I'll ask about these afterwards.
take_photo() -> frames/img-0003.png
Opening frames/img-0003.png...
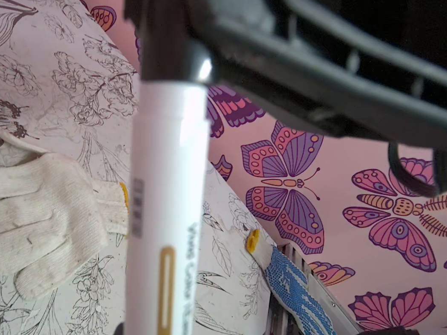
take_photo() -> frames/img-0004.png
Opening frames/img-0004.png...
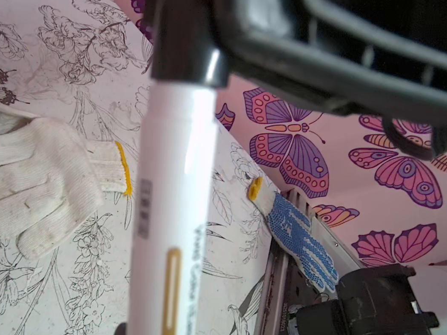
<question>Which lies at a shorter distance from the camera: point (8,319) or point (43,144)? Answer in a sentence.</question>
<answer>Point (8,319) is closer.</answer>
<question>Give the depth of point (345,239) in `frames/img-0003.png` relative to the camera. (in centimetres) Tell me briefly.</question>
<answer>64.9 centimetres, roughly.</answer>
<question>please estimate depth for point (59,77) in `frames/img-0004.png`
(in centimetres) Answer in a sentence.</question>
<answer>I'd say 33.1 centimetres.</answer>
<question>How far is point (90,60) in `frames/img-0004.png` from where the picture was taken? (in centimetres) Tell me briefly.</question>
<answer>Roughly 39.4 centimetres.</answer>
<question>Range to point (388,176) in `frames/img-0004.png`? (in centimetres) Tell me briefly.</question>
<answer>Approximately 63.0 centimetres.</answer>
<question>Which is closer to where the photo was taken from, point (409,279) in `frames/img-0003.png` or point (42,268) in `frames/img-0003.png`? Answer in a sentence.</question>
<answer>Point (42,268) in `frames/img-0003.png` is the nearer one.</answer>
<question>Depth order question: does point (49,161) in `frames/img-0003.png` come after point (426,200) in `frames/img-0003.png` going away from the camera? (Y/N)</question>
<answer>N.</answer>
